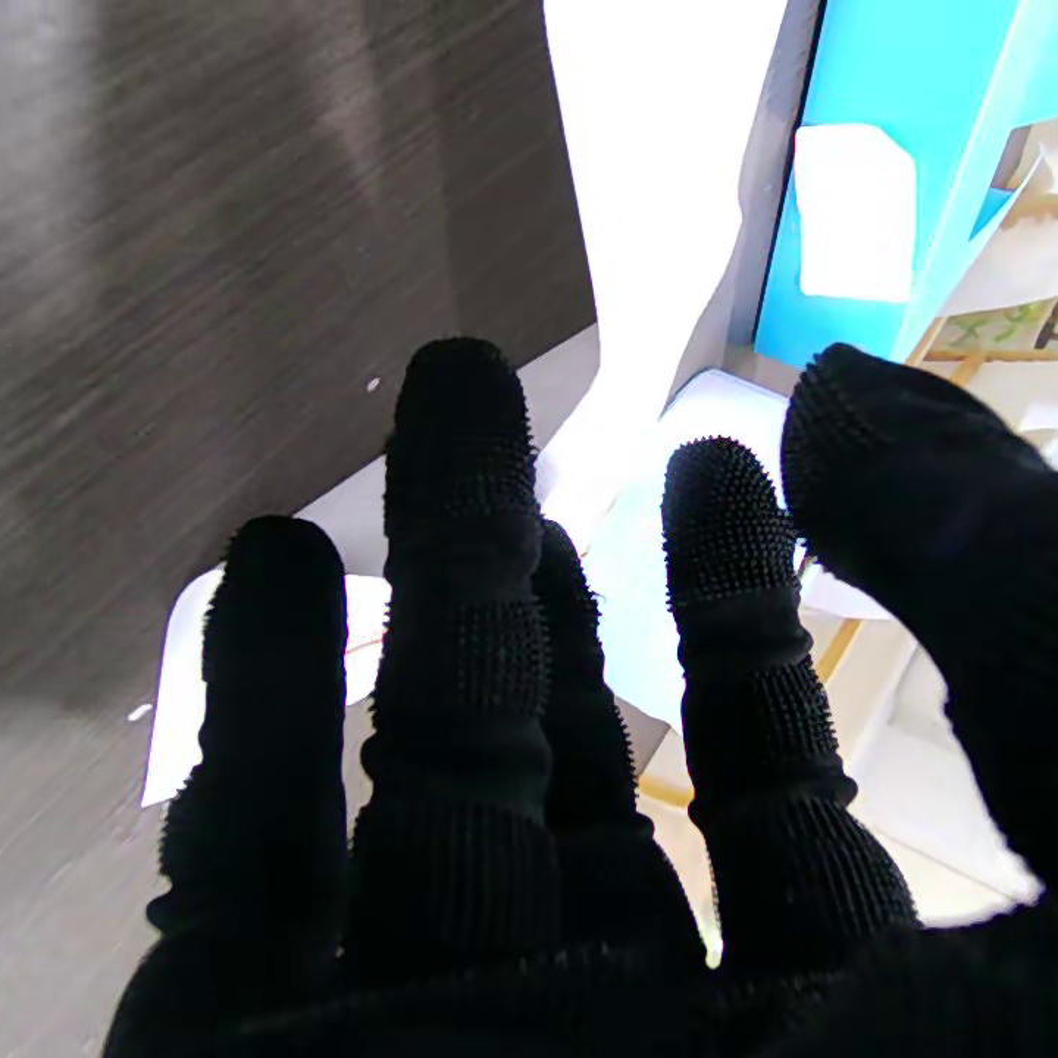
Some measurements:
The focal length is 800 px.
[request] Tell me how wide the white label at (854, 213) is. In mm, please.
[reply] 41
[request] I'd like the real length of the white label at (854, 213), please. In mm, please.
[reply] 60
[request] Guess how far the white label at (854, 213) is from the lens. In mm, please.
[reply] 281
